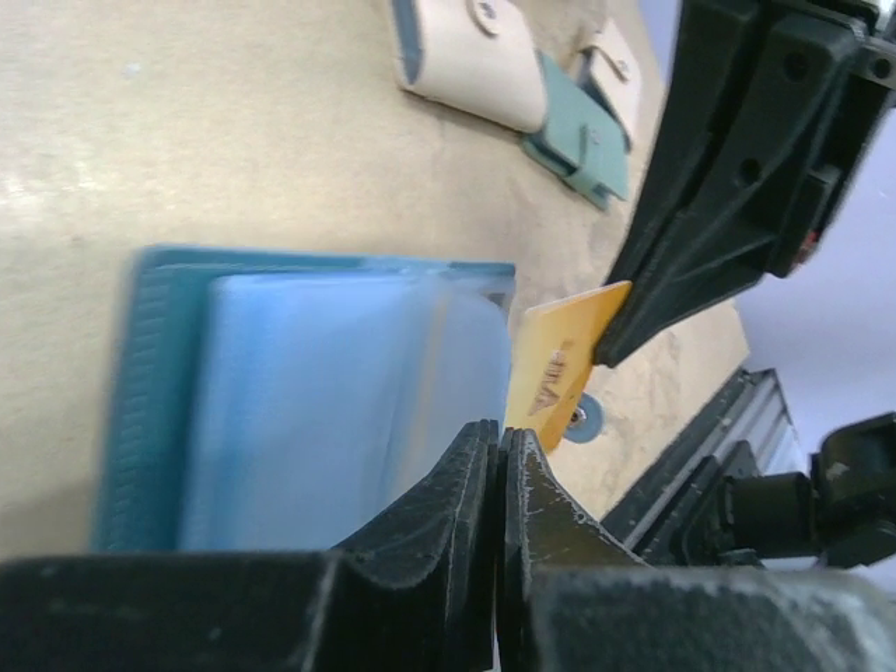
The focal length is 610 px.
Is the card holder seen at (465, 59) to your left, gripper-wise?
yes

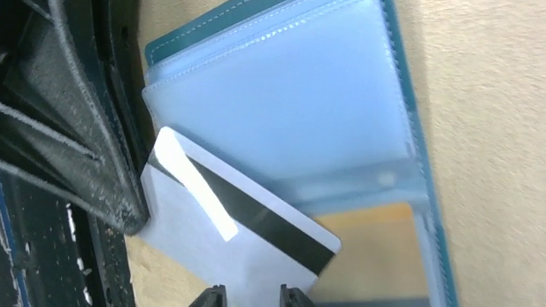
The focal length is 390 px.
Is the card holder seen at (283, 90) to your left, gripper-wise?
no

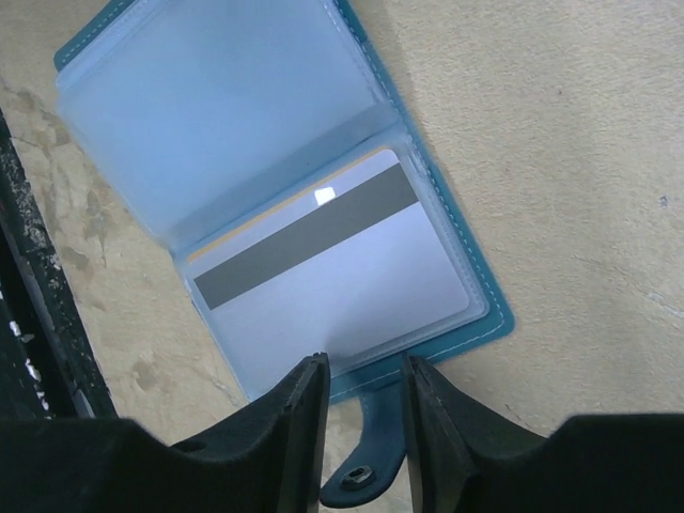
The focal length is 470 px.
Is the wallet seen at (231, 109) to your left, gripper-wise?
yes

